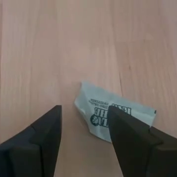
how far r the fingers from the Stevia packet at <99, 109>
1.5 centimeters

